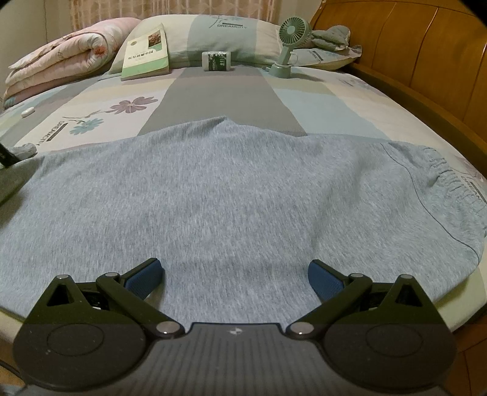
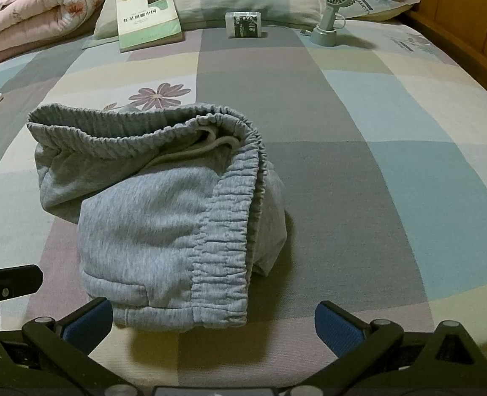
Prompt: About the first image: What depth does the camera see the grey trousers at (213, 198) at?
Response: 19.0 centimeters

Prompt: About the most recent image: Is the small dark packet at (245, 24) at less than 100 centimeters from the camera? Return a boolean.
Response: true

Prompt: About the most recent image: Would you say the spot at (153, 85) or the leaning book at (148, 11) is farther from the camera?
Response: the leaning book at (148, 11)

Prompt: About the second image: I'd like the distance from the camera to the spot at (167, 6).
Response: 71.6 centimeters

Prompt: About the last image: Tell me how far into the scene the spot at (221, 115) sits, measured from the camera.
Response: 21.4 centimeters

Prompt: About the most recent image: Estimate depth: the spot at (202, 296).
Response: 19.9 centimeters

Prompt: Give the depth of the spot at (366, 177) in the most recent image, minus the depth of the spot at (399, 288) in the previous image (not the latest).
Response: 30.7 centimeters

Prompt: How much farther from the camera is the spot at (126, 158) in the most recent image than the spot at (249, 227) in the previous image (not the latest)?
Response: 6.4 centimeters

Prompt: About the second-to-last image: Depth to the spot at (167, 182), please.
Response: 20.6 centimeters

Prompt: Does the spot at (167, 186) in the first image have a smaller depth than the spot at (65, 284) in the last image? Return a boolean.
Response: true

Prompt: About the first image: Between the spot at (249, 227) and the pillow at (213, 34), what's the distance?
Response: 77.7 centimeters

